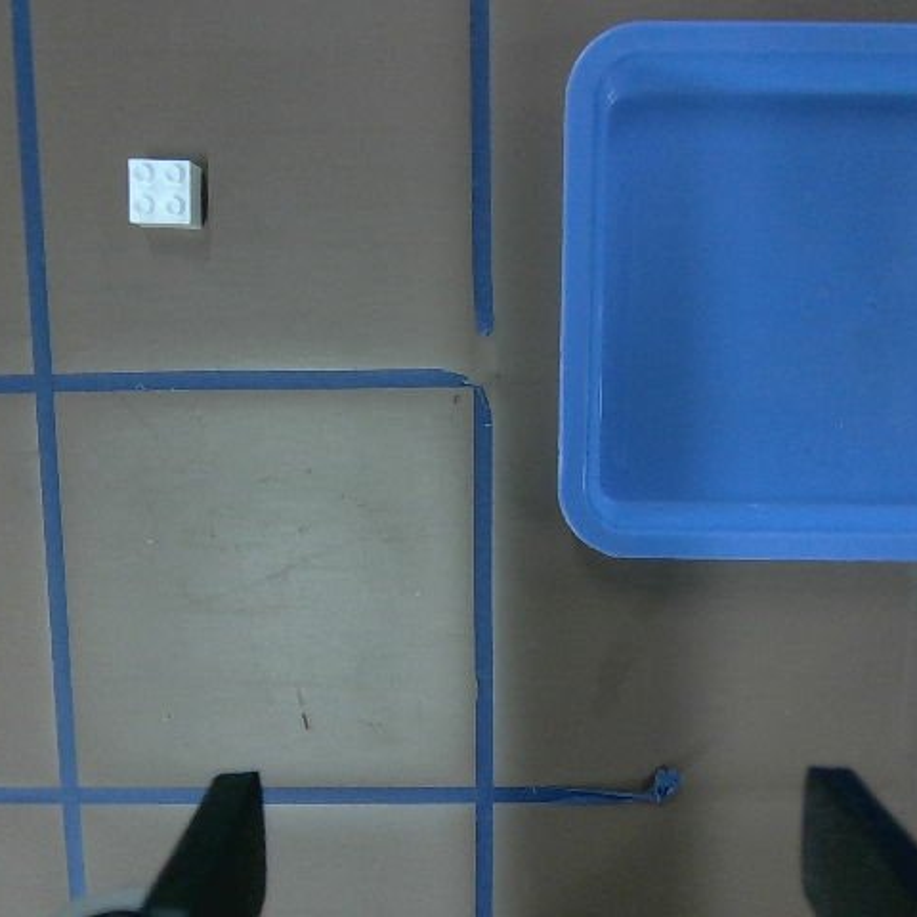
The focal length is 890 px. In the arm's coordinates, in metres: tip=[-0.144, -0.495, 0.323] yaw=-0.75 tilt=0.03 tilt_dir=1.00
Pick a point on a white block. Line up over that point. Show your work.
White block: pixel (165, 186)
Going straight down, the gripper lands at: (500, 518)
Offset right in the image: about -0.169 m
Offset up in the image: about 0.179 m
Image right, in the arm's axes = (cos(yaw), sin(yaw)) = (cos(-0.75), sin(-0.75)) = (0.732, -0.682)
Image up, in the arm's axes = (-sin(yaw), cos(yaw)) = (0.682, 0.732)
Move = offset right * image right + offset up * image up = -0.169 * (0.732, -0.682) + 0.179 * (0.682, 0.732) = (-0.002, 0.246) m
Target = tip + move = (-0.144, -0.495) + (-0.002, 0.246) = (-0.146, -0.249) m
Length of the move = sqrt((-0.002)^2 + 0.246^2) = 0.246 m
Lined up before the move (within 0.02 m)? 0.246 >= 0.02, so no
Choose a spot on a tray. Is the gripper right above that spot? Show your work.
Tray: pixel (818, 237)
Going straight down, the gripper lands at: (500, 518)
Offset right in the image: about 0.171 m
Offset up in the image: about 0.148 m
Image right, in the arm's axes = (cos(yaw), sin(yaw)) = (cos(-0.75), sin(-0.75)) = (0.732, -0.682)
Image up, in the arm's axes = (-sin(yaw), cos(yaw)) = (0.682, 0.732)
Move = offset right * image right + offset up * image up = 0.171 * (0.732, -0.682) + 0.148 * (0.682, 0.732) = (0.226, -0.008) m
Target = tip + move = (-0.144, -0.495) + (0.226, -0.008) = (0.082, -0.503) m
Length of the move = sqrt(0.226^2 + (-0.008)^2) = 0.226 m
Lined up (within 0.02 m)? 0.226 >= 0.02, so no
